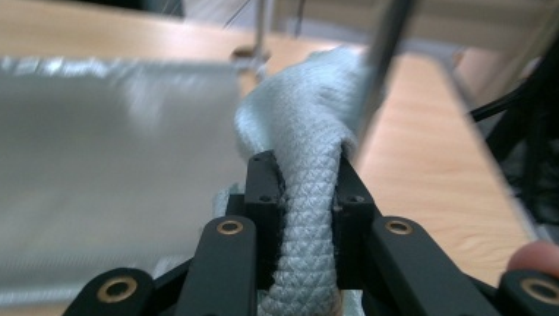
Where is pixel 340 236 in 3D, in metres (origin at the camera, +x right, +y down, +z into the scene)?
(0.015, 0.019, 0.078)

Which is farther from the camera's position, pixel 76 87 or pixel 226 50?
pixel 226 50

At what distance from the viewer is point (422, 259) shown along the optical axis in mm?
62

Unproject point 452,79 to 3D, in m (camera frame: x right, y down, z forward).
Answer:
(1.062, -0.479, 1.975)

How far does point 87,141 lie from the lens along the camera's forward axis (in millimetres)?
251

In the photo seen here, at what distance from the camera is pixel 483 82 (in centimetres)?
172.4

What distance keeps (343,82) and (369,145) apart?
19.1cm

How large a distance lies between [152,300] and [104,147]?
22.6 centimetres

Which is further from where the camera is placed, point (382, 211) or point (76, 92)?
point (76, 92)

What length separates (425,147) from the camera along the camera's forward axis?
296 mm

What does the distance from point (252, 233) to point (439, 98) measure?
0.367 meters

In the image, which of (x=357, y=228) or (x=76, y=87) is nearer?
(x=357, y=228)

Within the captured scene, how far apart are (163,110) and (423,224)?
0.782 feet

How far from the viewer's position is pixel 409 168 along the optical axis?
269 mm

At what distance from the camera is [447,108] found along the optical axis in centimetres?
35.5

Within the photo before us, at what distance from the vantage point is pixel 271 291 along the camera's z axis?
0.256 feet

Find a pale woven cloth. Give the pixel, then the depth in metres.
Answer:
[305, 132], 0.094 metres

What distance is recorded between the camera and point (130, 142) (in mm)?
255
